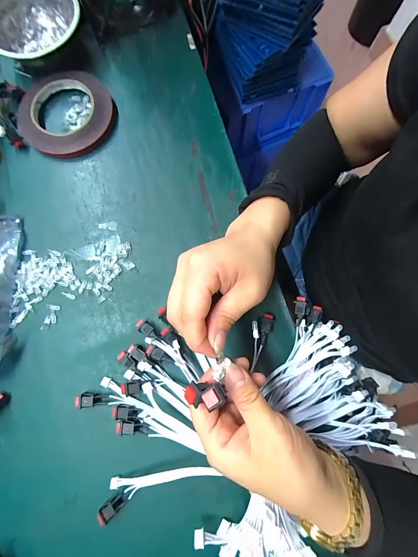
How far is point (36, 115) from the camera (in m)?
0.31
